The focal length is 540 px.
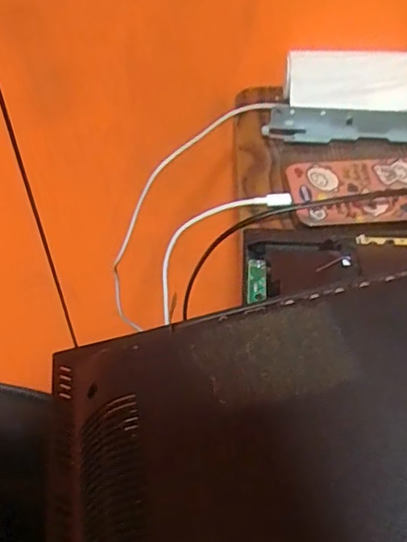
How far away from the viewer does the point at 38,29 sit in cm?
47.8

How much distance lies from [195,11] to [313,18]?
0.458 ft

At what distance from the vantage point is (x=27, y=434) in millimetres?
481

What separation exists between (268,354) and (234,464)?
0.06 metres

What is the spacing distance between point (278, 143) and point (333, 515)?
13.43 inches

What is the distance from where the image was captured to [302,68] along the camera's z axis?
47.9 cm

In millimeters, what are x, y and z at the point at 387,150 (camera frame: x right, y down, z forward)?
(142, -85, 459)

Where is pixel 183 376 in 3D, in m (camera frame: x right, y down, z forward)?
(-0.010, 0.052, 0.256)

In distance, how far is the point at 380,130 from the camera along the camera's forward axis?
469 millimetres

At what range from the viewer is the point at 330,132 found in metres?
0.47

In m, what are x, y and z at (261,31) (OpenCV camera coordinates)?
(0.050, -0.195, 0.543)

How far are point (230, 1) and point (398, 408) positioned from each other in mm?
379

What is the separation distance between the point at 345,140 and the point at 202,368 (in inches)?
11.20

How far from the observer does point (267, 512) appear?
19.8cm

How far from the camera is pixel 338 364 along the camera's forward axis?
238 mm

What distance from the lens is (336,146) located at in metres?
0.47

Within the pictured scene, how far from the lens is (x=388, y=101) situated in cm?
46.1
